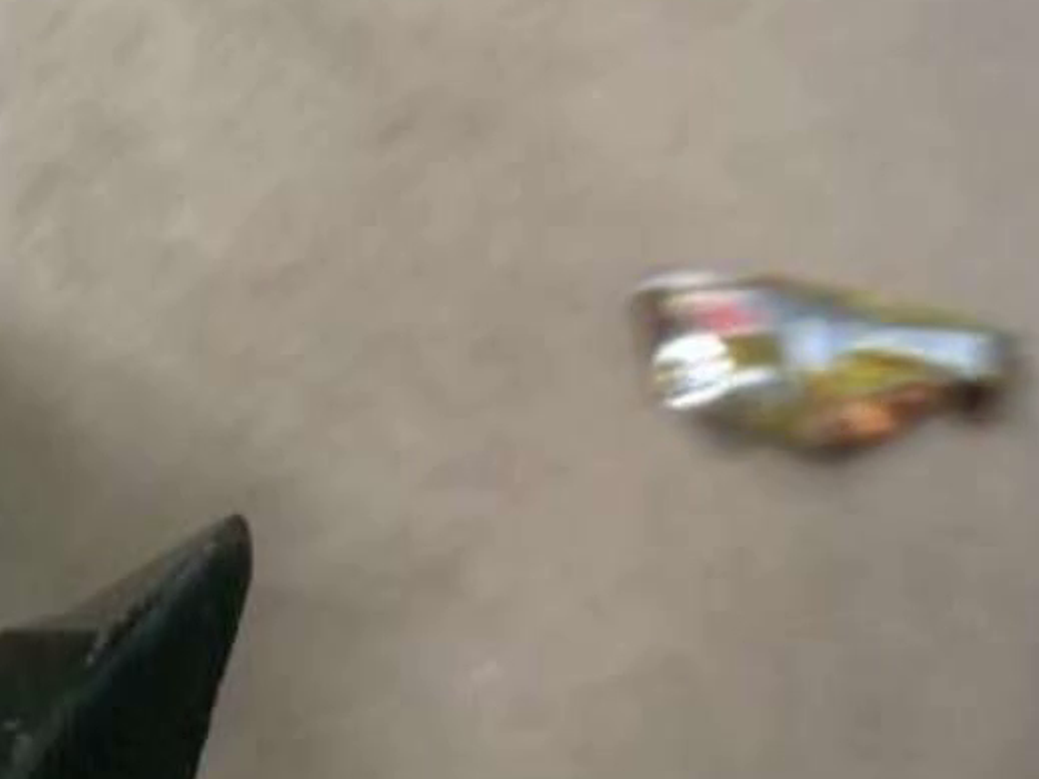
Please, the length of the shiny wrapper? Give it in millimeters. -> 191 mm
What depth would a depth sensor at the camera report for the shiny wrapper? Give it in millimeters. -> 524 mm
